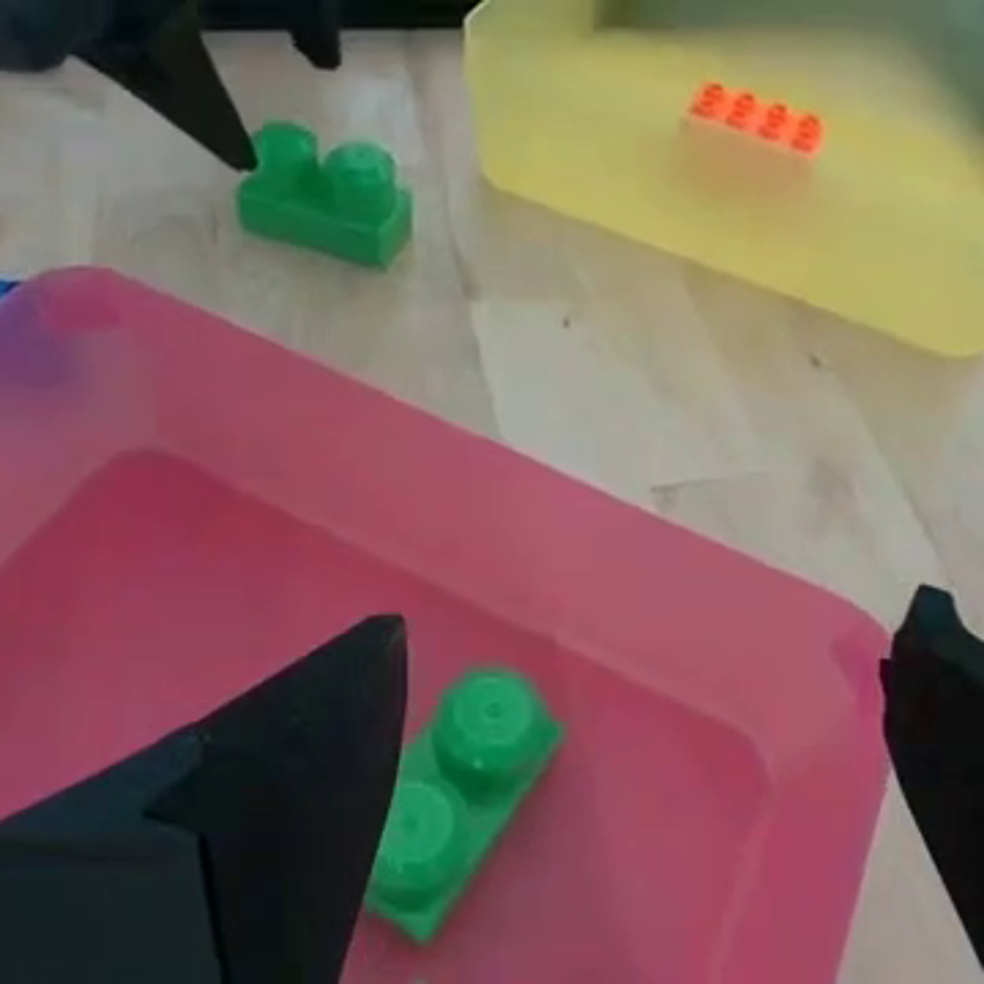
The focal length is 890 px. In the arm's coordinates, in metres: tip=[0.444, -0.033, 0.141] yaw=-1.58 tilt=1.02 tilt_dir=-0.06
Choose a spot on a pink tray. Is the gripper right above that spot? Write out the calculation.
Pink tray: pixel (302, 548)
Going straight down, the gripper lands at: (541, 915)
Error right in the image ≈ -0.078 m
Error up in the image ≈ 0.104 m
Image right, in the arm's axes = (cos(yaw), sin(yaw)) = (cos(-1.58), sin(-1.58)) = (-0.009, -1.000)
Image up, in the arm's axes = (-sin(yaw), cos(yaw)) = (1.000, -0.009)
Move = error right × image right + error up × image up = -0.078 × (-0.009, -1.000) + 0.104 × (1.000, -0.009) = (0.105, 0.077) m
Target = tip + move = (0.444, -0.033) + (0.105, 0.077) = (0.549, 0.044) m
Distance to move = √(0.105² + 0.077²) = 0.130 m
Lined up (within 0.02 m)? 0.130 ≥ 0.02, so no
